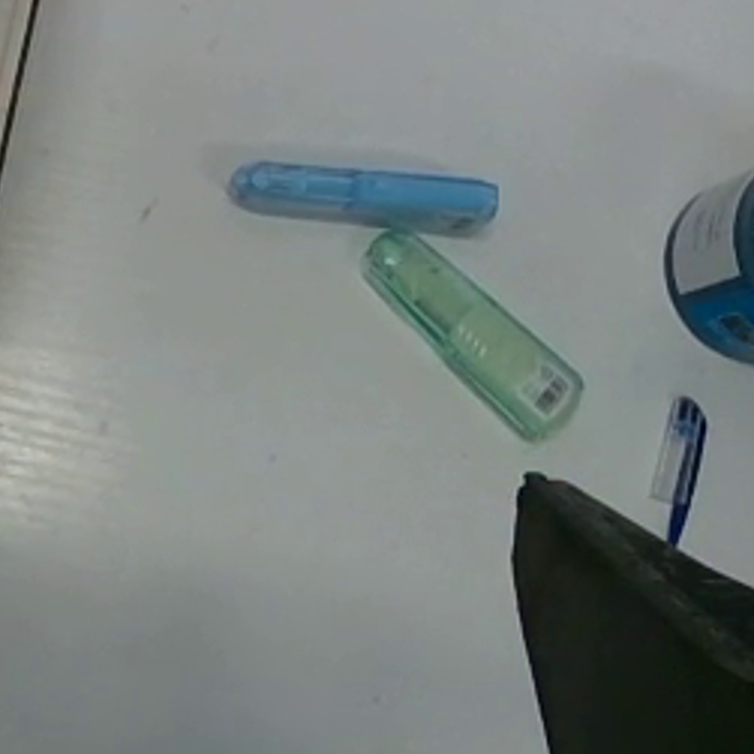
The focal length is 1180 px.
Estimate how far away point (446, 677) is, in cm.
37.5
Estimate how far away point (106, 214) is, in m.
0.372
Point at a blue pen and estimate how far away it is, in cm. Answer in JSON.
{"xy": [331, 193], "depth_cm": 36.8}
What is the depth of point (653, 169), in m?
0.412
